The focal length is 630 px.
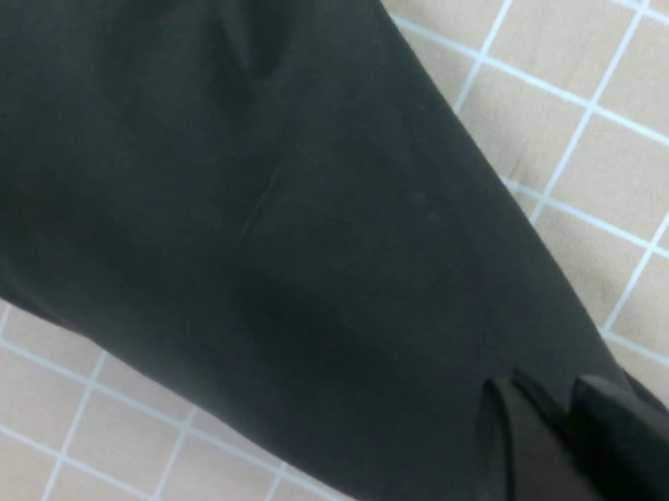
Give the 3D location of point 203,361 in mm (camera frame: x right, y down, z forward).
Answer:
(-53, 45, 255)

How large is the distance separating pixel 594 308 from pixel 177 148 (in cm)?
17.9

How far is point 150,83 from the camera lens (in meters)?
0.244

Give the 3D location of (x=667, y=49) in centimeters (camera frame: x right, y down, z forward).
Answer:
(12.6, -7.6, 24.6)

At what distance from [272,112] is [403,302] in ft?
0.291

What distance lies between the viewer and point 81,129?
9.73 inches

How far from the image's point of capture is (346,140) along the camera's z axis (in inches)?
9.51

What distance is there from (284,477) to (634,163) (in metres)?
0.197

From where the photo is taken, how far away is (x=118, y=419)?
0.928 ft

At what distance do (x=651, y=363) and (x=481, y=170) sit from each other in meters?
0.108

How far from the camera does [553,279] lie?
24.4cm

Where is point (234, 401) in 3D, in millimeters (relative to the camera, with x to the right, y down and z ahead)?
(-41, 62, 257)

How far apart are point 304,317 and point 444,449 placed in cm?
7.7

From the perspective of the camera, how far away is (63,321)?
265mm

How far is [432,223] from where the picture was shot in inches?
9.52

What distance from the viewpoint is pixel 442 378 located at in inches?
9.75

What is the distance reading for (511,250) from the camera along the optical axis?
0.795 ft

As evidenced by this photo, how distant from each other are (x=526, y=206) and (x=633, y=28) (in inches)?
3.00
